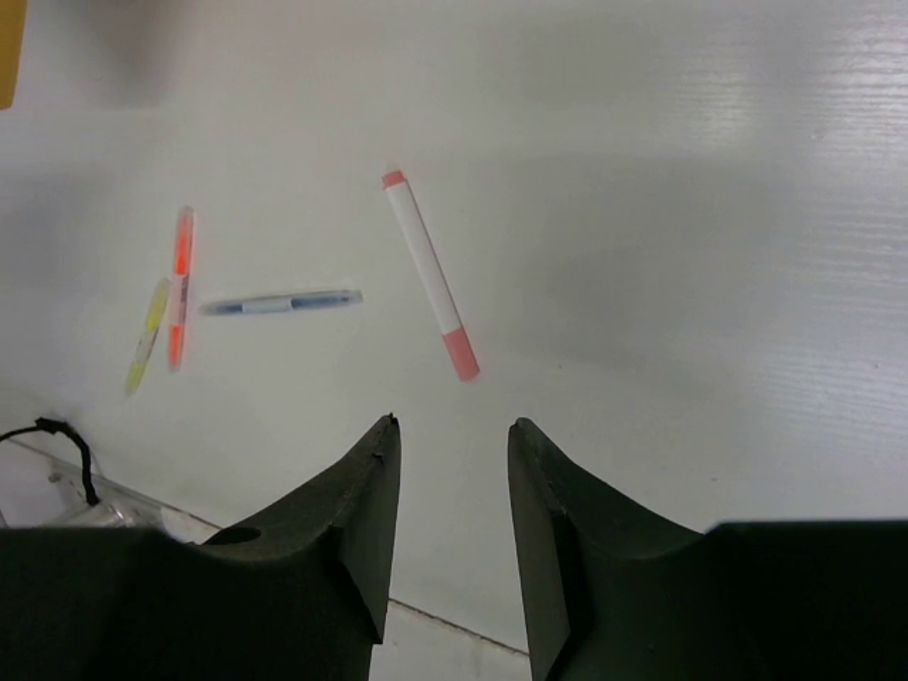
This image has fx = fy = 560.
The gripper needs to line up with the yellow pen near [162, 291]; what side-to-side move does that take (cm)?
left: 23.3 centimeters
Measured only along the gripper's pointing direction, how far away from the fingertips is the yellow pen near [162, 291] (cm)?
24.1 centimeters
